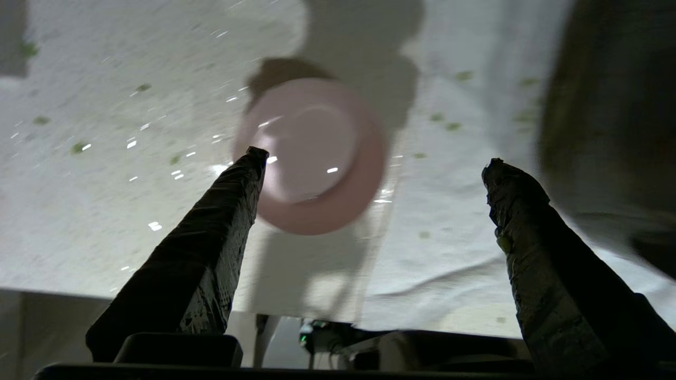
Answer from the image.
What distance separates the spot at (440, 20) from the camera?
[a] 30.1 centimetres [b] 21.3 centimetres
[a]
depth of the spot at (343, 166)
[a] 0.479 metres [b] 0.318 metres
[b]
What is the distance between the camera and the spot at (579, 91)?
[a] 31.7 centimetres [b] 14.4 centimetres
[a]
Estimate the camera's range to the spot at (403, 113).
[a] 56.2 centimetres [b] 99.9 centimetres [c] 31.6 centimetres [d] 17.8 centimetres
[c]
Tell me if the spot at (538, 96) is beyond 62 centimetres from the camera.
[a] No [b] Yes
[a]
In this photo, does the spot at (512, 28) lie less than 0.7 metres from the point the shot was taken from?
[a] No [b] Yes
[b]
